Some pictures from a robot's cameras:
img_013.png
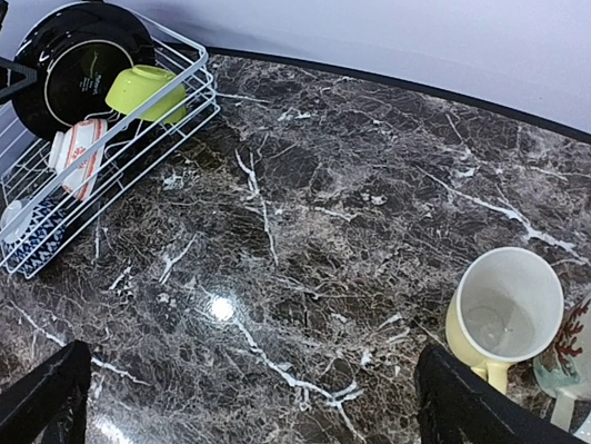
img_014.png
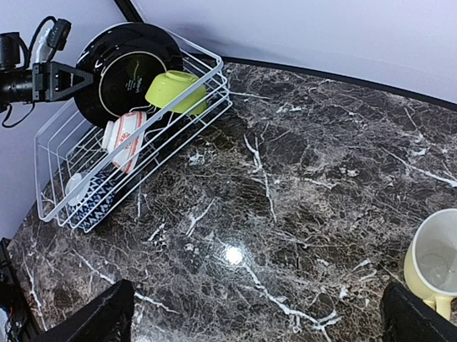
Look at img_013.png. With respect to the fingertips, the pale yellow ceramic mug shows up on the right side of the frame.
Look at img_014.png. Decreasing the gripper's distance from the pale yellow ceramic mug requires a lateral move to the right.
